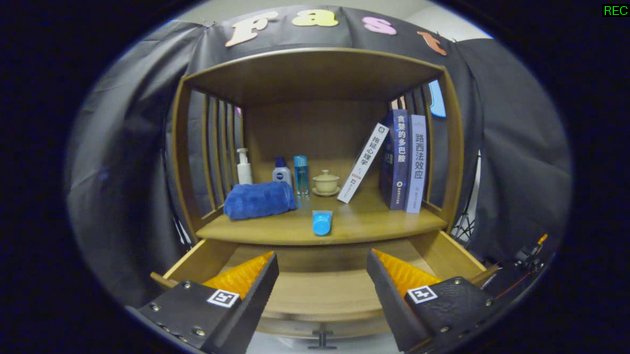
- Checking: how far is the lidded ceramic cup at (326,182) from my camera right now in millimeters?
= 506
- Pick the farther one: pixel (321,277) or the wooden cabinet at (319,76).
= wooden cabinet at (319,76)
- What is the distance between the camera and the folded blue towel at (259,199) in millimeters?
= 370
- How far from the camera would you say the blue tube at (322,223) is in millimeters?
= 284
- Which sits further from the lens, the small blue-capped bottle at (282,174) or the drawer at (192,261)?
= small blue-capped bottle
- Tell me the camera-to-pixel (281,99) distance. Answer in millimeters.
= 519
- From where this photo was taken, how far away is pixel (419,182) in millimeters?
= 333
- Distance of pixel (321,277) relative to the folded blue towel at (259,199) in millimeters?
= 238
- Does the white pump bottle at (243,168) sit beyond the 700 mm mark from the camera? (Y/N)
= N
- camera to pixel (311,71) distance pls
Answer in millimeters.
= 329
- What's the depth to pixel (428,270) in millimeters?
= 272
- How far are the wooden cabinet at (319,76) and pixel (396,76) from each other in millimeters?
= 189
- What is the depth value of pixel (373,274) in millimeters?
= 114
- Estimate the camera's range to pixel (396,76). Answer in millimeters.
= 323
